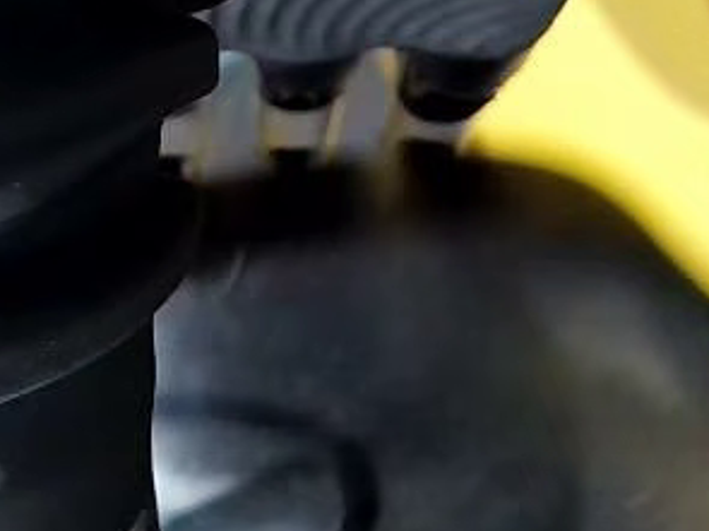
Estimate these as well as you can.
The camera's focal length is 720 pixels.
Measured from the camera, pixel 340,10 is 8.8 cm away.
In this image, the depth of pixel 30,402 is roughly 6.2 cm.
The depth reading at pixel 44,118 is 5.1 cm.
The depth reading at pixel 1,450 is 6.2 cm.
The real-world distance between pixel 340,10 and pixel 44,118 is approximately 4.6 cm.
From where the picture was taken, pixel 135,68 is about 5.8 cm away.
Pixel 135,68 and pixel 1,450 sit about 3.7 cm from each other.
